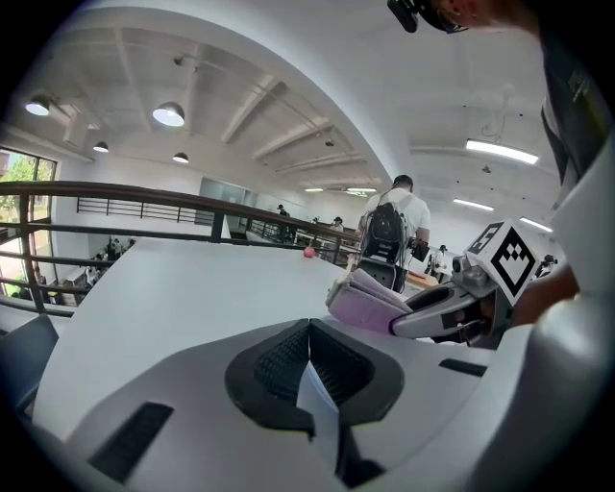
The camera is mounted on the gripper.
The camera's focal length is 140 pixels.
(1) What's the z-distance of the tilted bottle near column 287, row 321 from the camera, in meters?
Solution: No tilted bottle in view.
